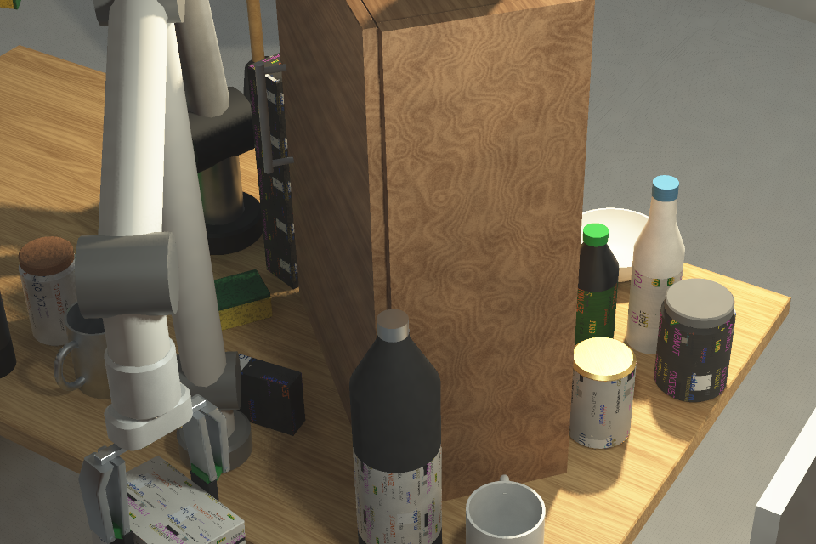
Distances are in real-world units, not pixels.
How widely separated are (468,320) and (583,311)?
1.075ft

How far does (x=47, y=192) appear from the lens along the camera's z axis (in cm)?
213.4

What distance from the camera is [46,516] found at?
2801 mm

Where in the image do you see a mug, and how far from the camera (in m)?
(505, 514), 1.541 m

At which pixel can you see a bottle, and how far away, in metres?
[396, 439], 1.416 metres

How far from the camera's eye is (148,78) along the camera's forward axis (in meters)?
1.197

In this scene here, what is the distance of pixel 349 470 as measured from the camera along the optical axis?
166.8 centimetres

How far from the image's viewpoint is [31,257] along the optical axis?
1793 millimetres

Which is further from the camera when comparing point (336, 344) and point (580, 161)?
point (336, 344)

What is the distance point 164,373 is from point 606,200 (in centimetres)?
254.4

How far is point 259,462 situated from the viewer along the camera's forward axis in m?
1.681

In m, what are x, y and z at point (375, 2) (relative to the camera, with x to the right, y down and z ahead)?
(-0.029, -0.237, 1.314)

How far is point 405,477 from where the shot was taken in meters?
1.447

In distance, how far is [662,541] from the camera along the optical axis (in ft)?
8.913

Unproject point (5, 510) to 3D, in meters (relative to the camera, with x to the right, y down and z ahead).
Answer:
(-0.761, 0.451, 2.815)

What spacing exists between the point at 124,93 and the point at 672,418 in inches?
32.27

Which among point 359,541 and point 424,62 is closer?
point 424,62

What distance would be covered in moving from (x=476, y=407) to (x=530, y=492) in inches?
4.34

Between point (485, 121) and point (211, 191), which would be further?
point (211, 191)
